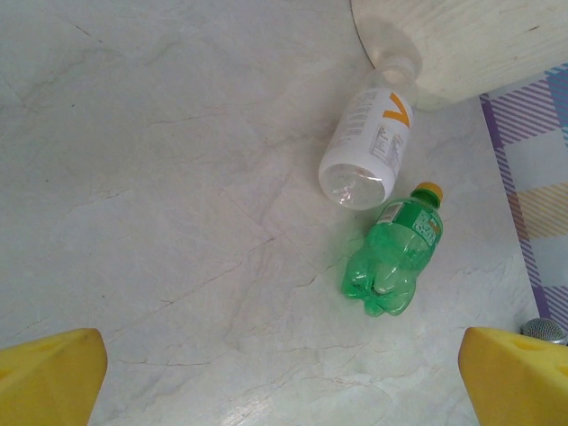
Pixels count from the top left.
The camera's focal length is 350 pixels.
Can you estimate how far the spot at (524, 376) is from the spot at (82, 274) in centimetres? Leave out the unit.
21.8
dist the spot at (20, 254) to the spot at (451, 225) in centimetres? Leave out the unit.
45.5
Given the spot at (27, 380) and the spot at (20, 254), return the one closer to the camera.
spot at (27, 380)
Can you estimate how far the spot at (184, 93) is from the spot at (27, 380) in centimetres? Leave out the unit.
24.3
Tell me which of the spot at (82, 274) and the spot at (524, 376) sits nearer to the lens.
spot at (524, 376)
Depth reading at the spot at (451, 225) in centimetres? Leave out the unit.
46.3
